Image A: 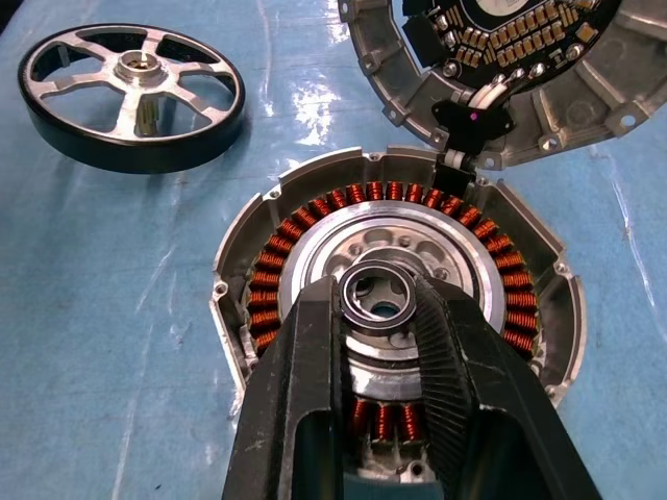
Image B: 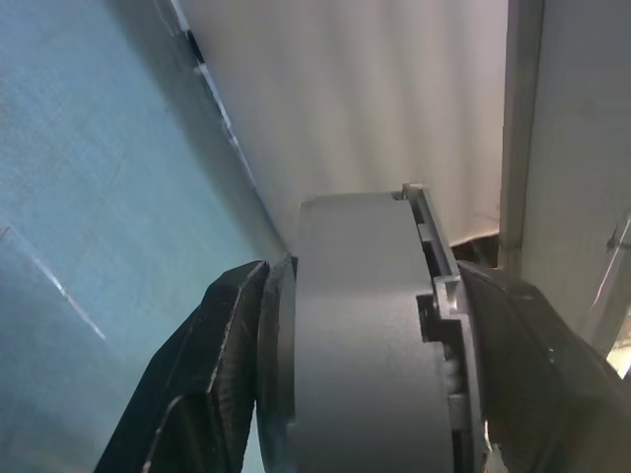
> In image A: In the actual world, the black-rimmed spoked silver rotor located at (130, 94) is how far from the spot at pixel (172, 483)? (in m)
0.137 m
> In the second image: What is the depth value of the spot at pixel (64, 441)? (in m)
0.144 m
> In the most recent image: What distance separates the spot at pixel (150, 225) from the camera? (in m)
0.272 m
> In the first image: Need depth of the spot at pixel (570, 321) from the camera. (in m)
0.100 m
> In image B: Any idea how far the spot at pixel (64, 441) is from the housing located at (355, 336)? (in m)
0.138 m
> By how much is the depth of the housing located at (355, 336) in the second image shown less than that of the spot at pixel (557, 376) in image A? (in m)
0.023 m
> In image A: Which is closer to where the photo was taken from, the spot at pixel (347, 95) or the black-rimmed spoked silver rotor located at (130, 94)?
the black-rimmed spoked silver rotor located at (130, 94)
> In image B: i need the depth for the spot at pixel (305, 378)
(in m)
0.068 m
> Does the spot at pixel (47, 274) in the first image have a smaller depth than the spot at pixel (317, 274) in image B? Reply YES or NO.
NO
